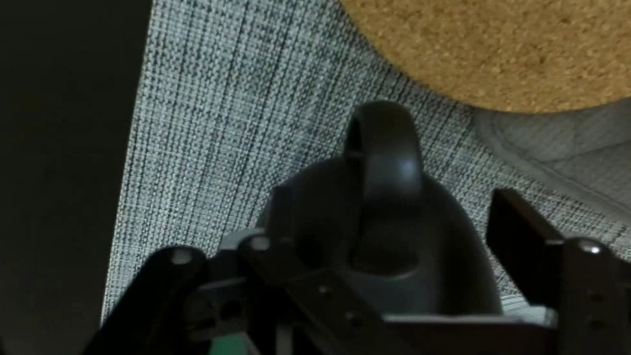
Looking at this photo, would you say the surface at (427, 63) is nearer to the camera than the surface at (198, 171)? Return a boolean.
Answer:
True
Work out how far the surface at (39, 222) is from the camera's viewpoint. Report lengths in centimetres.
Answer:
Approximately 24.8 cm.
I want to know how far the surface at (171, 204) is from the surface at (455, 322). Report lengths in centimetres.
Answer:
Approximately 17.7 cm.
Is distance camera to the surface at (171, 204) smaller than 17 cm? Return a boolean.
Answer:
False
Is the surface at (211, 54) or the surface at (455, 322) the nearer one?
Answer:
The surface at (455, 322).
